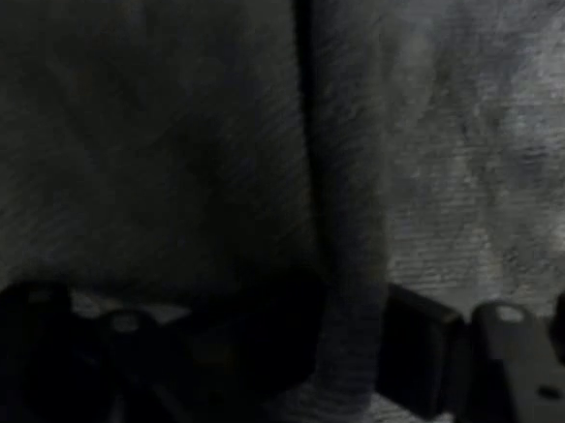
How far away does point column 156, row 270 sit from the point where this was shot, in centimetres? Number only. 14.8
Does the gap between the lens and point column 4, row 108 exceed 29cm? no
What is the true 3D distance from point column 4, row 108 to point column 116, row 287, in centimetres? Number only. 4.4
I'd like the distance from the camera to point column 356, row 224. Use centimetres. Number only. 15.0
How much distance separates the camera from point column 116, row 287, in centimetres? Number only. 14.4
